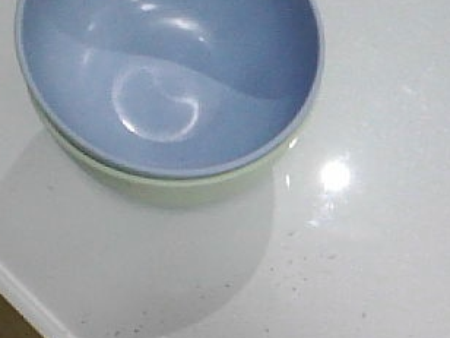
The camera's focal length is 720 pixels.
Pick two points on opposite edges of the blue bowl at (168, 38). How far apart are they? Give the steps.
Actual size ≈ 13.6 cm
Edges: (18, 46), (320, 46)
Size in the image = 320 - 18 = 302 px
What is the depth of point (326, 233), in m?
0.36
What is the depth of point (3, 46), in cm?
40.6
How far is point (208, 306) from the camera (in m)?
0.34
